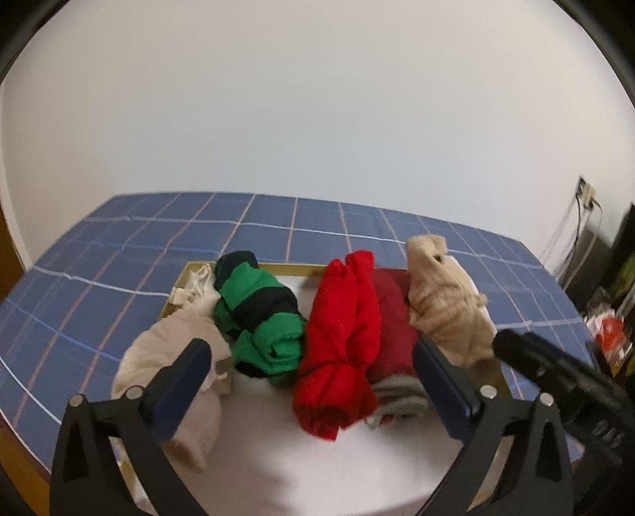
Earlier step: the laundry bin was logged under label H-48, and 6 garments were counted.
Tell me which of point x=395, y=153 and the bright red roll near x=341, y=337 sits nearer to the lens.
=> The bright red roll near x=341, y=337.
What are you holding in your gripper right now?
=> Nothing
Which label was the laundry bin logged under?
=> H-48
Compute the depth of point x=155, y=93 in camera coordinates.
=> About 33.7 centimeters.
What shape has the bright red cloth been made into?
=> A rolled-up bundle
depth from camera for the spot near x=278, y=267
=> About 27.4 centimeters.
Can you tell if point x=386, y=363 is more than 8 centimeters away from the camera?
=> Yes.
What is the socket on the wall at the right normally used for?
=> Supplying electrical power
